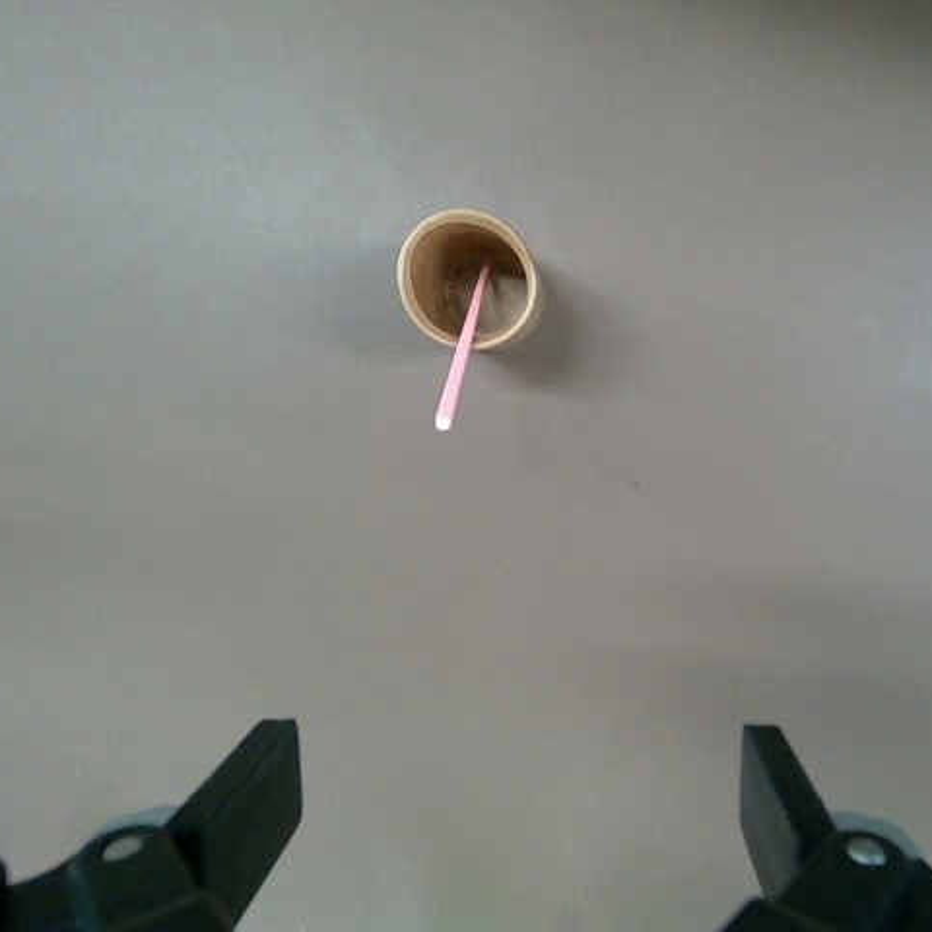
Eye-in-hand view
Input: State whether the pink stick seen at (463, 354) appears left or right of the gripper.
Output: left
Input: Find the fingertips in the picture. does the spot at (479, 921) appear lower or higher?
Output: lower
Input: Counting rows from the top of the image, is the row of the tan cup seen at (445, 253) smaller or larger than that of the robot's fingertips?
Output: smaller
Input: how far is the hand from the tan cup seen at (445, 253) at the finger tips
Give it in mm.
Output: ~395 mm
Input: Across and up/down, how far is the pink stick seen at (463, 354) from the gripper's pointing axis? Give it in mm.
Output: 51 mm to the left; 94 mm up
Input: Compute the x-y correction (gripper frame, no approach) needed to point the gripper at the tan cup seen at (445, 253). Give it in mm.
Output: 73 mm to the left; 162 mm up
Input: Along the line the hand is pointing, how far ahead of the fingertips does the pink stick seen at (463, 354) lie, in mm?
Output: ~274 mm
